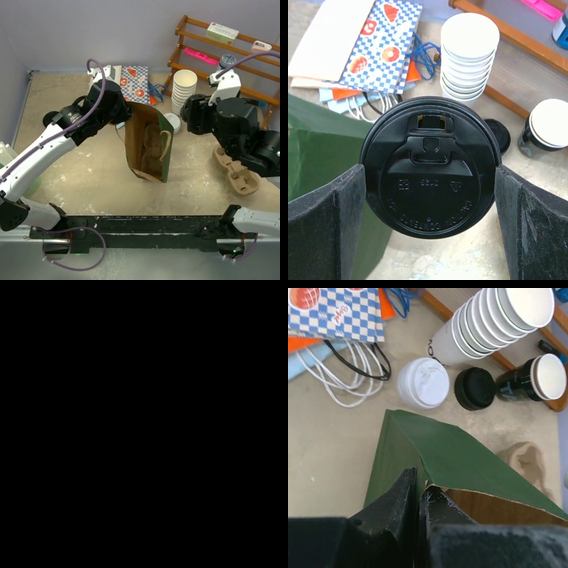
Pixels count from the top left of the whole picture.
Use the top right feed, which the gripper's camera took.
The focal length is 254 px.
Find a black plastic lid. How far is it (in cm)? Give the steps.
Location: (430, 166)
Edges: (416, 237), (441, 97)
Size in the image = √((441 − 416)² + (237 − 97)²) = 142 px
True size ≈ 8.5 cm
Distance from the camera = focal length × true size ÷ size in the image = 254 × 8.5 ÷ 142 = 15.2 cm
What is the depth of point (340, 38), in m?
0.618
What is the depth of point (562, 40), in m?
0.451
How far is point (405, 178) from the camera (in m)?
0.145
